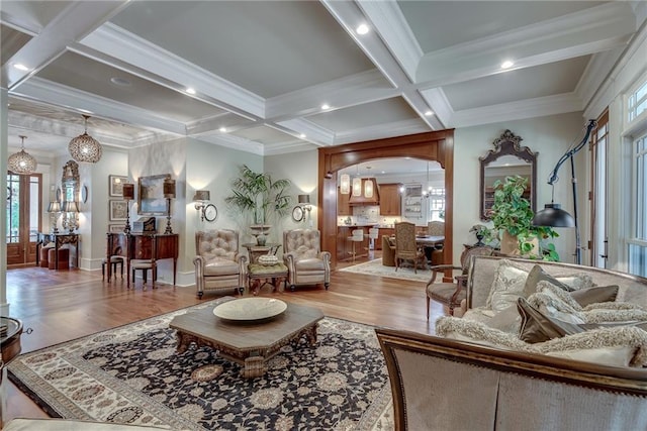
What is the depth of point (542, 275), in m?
2.018
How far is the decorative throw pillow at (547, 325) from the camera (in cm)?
110.3
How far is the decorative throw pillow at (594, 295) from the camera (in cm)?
166.8
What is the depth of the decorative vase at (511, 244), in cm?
347.3
